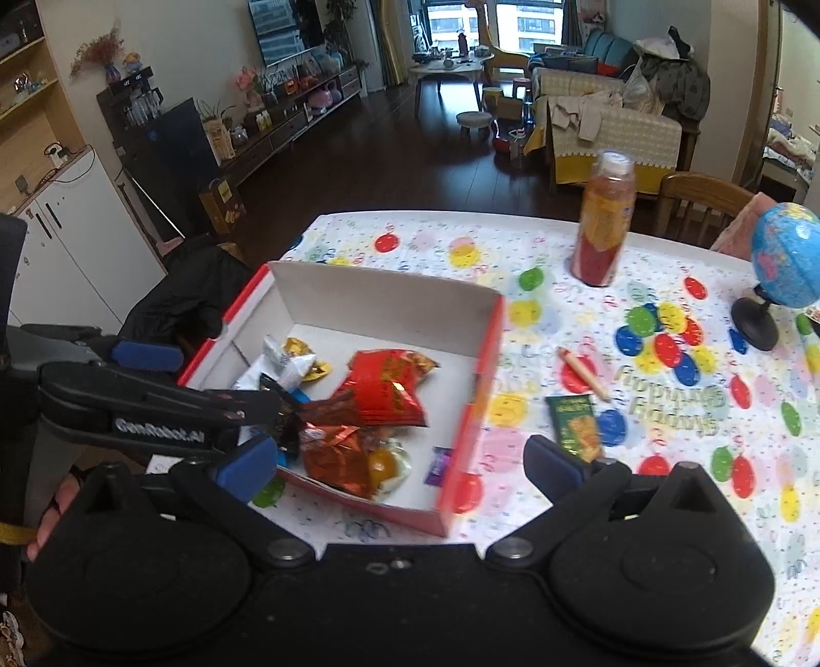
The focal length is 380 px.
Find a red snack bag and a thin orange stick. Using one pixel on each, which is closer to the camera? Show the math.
Red snack bag: at (390, 388), depth ≈ 34.8 cm
Thin orange stick: at (585, 372), depth ≈ 38.8 cm
Comparison: 34.8 < 38.8
Closer to the camera: red snack bag
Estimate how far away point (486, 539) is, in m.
0.307
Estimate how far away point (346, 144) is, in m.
2.766
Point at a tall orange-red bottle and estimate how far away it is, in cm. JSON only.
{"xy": [605, 221], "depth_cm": 39.7}
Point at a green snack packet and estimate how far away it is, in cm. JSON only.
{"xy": [577, 426], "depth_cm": 35.0}
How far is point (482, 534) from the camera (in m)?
0.310
